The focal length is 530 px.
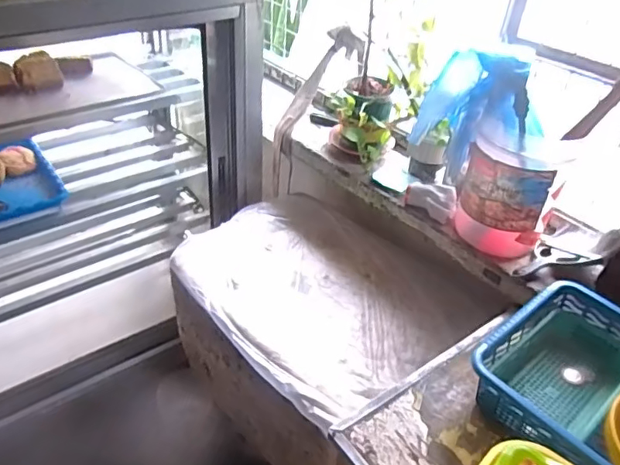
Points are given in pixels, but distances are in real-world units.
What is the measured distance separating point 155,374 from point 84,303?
30.1cm

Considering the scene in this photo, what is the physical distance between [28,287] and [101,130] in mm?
454

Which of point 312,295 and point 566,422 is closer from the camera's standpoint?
point 566,422

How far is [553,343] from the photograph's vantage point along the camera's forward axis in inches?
31.37

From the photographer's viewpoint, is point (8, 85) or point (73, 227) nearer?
point (8, 85)

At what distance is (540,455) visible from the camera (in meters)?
0.56

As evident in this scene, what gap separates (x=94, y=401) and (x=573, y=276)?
3.726 feet

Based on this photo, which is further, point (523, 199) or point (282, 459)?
point (282, 459)

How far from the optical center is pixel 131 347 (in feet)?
4.51

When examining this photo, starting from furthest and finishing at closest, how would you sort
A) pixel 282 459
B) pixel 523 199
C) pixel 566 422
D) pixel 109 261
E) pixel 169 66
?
pixel 109 261
pixel 169 66
pixel 282 459
pixel 523 199
pixel 566 422

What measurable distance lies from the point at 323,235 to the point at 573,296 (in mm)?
494

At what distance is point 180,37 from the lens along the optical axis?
1.56m

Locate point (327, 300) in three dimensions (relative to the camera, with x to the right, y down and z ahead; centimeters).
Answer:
(3.2, 12.7, 99.6)

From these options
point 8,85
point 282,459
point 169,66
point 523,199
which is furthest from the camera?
point 169,66

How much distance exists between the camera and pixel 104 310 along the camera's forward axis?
154.2cm

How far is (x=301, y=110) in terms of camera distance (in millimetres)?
1173

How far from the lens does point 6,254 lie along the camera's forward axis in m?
1.24

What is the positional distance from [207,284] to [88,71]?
629 mm

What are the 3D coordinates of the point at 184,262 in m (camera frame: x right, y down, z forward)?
(-0.252, 0.060, 1.058)

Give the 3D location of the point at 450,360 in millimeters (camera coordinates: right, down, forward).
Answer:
(203, 184, 772)

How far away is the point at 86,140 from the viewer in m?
1.43

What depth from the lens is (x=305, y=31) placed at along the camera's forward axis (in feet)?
5.21

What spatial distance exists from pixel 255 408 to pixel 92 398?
1.770 ft
